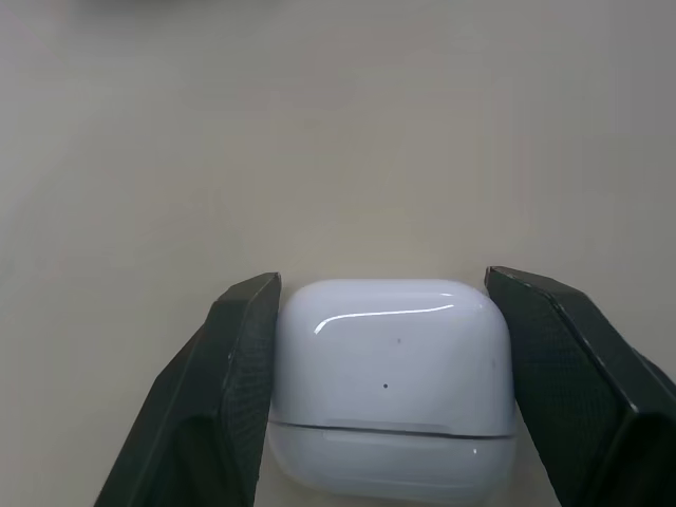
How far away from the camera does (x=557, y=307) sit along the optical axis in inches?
2.73

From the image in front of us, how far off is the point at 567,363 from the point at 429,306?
2.7cm

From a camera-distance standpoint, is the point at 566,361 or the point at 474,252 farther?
the point at 474,252

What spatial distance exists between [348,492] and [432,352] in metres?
0.032

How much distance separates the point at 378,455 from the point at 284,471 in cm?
2.1

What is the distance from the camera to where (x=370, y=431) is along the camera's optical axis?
78 millimetres

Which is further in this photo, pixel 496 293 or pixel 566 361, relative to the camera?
pixel 496 293

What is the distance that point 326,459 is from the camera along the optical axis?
8.0 centimetres

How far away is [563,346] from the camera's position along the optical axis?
0.217 ft

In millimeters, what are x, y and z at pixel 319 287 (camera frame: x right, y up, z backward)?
(-4, -7, -95)

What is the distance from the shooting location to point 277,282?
9.6cm

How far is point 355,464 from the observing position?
78 mm

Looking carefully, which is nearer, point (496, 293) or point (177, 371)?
point (177, 371)

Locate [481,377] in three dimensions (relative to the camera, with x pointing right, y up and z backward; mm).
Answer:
(27, -23, -79)

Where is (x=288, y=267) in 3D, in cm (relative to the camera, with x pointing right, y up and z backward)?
(-1.2, -0.3, -10.5)

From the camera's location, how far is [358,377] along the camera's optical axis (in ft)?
0.264

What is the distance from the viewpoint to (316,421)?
0.081m

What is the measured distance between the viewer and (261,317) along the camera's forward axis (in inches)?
3.16

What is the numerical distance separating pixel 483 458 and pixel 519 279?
3.5 cm

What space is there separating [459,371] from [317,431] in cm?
3.0
